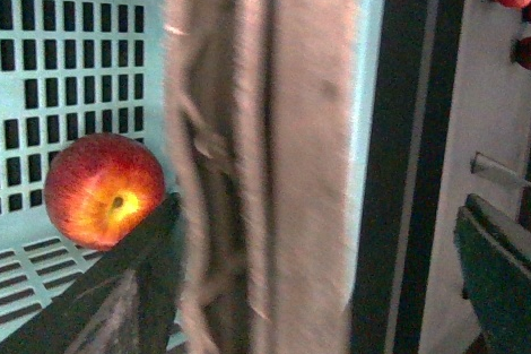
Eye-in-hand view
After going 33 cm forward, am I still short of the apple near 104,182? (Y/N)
N
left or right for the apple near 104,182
left
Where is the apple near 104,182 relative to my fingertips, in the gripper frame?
12.6 cm to the left / 12.2 cm down / 15.8 cm forward
